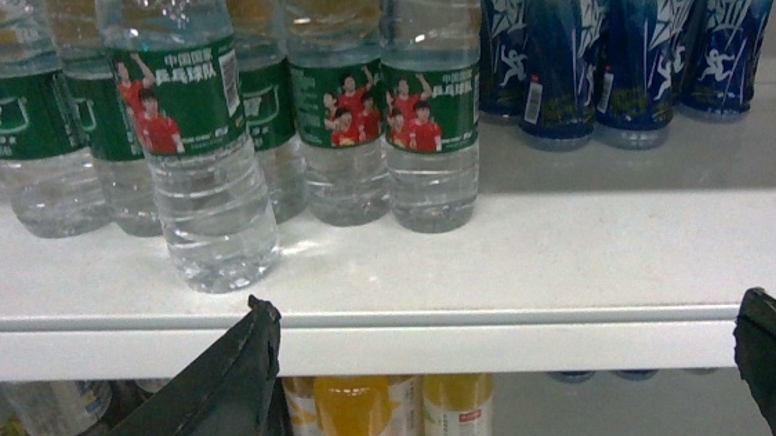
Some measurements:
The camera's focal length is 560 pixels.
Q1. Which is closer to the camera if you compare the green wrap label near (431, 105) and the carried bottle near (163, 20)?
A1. Checking the green wrap label near (431, 105) against the carried bottle near (163, 20), the one with less depth is the carried bottle.

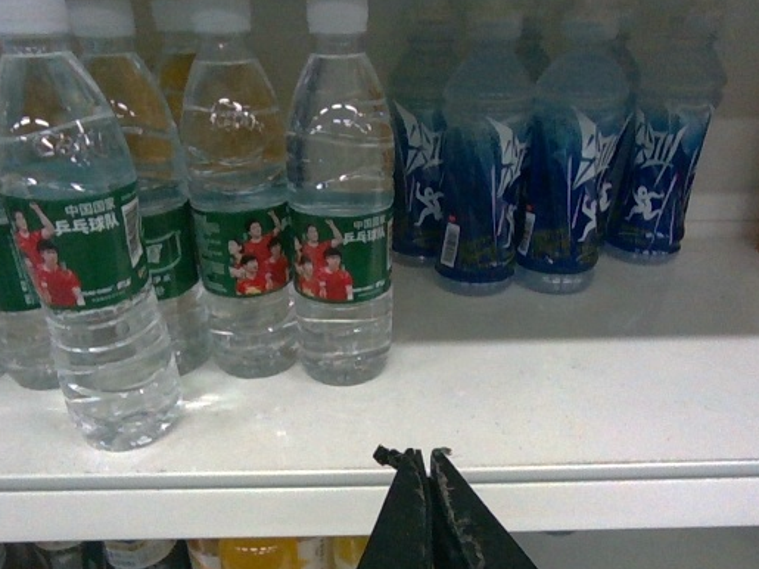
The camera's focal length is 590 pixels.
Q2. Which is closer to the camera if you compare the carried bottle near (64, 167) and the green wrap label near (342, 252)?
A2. Checking the carried bottle near (64, 167) against the green wrap label near (342, 252), the one with less depth is the carried bottle.

